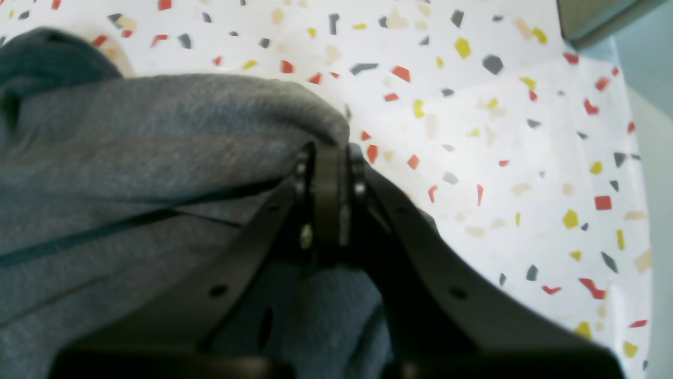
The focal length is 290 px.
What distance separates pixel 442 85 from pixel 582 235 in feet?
0.445

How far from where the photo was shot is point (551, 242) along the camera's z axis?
18.6 cm

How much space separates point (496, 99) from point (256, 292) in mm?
199

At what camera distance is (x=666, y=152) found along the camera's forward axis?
201 millimetres

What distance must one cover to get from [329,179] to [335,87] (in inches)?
4.27

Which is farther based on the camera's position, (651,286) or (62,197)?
(651,286)

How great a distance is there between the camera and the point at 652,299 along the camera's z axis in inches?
7.41

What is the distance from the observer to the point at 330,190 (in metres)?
0.093

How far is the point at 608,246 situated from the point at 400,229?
0.200 m

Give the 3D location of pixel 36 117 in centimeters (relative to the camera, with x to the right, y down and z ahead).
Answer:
(-14.5, -3.5, 13.6)

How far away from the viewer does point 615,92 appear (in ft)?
0.661

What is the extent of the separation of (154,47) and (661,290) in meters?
0.365

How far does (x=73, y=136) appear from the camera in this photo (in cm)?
13.7

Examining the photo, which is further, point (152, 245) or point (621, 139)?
point (621, 139)

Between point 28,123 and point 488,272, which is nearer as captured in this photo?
point 28,123

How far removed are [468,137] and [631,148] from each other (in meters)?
0.120

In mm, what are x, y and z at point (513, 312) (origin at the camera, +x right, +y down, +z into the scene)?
(33, 23, 53)

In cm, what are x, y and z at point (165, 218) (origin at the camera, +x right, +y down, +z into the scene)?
(-8.7, 1.5, 14.6)

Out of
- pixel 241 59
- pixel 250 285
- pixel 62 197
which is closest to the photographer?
pixel 250 285

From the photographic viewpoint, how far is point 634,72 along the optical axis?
206 mm

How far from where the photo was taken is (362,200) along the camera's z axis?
0.093m

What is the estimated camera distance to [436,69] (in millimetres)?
191

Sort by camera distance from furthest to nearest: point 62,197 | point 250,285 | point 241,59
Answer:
point 241,59
point 62,197
point 250,285
